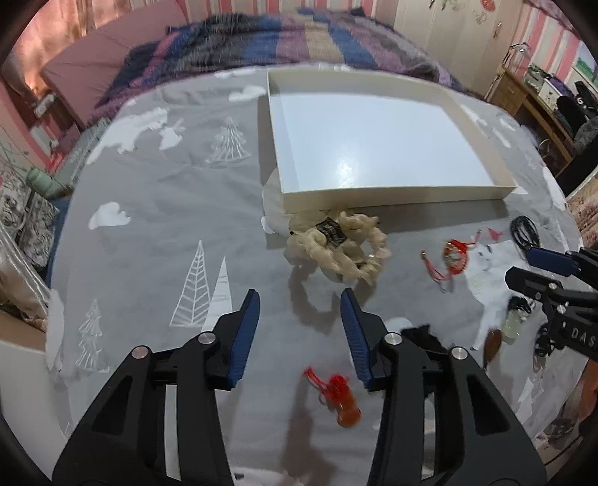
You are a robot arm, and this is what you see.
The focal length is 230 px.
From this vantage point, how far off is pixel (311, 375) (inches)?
6.0in.
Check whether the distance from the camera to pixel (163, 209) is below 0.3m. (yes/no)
Yes.
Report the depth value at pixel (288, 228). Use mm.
205mm.
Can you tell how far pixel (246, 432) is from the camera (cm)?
13.0cm.
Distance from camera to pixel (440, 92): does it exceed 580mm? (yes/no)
No.
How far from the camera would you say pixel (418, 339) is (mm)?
153mm.
